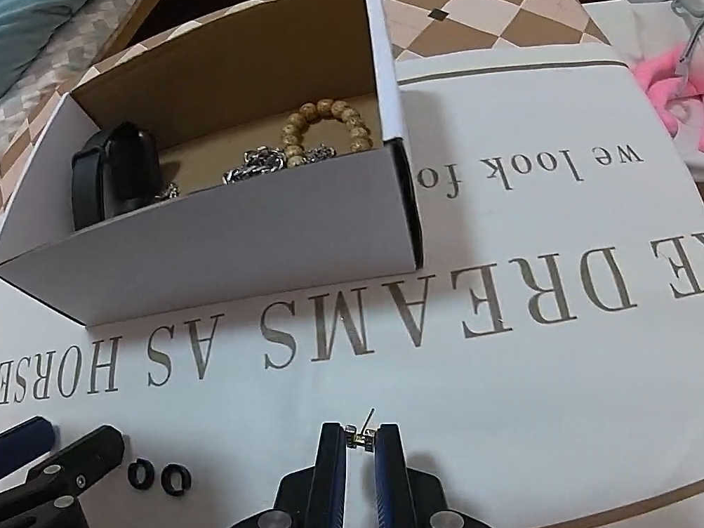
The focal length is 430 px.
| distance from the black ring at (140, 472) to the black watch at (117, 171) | 14.8cm |
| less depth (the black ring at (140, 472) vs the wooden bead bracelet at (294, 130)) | The black ring |
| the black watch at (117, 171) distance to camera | 18.8cm |
